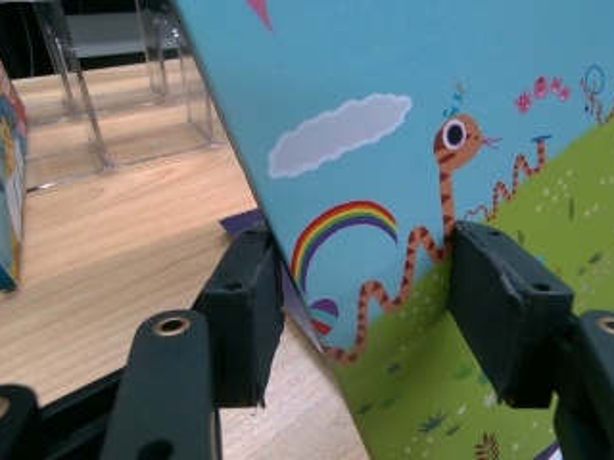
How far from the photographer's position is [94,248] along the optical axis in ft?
0.812

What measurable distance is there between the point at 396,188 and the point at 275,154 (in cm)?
2.6

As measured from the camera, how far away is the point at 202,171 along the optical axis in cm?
31.8

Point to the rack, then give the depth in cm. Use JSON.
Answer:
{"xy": [112, 87], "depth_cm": 42.8}

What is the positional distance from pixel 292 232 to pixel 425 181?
0.030 meters

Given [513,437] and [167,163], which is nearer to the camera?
[513,437]

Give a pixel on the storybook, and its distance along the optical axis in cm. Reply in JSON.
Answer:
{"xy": [513, 123], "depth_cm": 9.0}

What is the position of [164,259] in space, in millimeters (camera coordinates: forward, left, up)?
(243, 82, -17)

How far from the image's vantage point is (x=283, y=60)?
73 millimetres

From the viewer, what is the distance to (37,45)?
1617mm

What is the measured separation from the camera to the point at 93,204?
27.9cm

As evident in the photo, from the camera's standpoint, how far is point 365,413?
98 millimetres

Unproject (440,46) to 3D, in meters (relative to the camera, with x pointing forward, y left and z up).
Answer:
(0.081, -0.026, 0.036)

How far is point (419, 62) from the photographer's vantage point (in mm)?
80

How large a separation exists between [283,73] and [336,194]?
0.024 meters

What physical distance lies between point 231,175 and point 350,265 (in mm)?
244

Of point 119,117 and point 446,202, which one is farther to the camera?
point 119,117

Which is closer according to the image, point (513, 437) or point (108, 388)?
point (108, 388)

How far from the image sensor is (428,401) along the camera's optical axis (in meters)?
0.103
